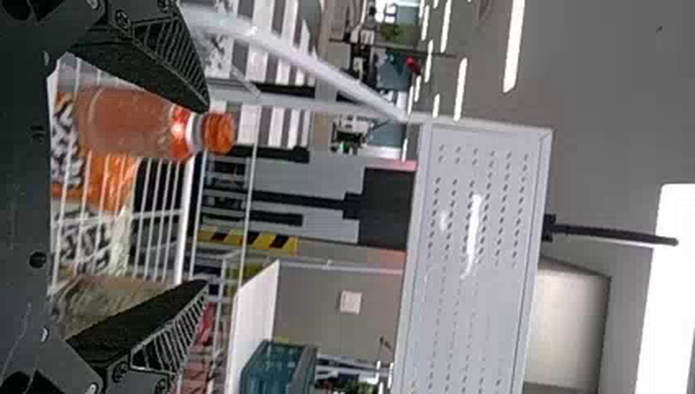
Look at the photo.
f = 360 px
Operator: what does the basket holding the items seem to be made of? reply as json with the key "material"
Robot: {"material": "metal wire"}
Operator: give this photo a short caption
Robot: sideways view of a drink in a wire basket
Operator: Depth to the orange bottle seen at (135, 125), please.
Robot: approximately 0.30 meters
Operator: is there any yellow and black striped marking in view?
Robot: yes, there is
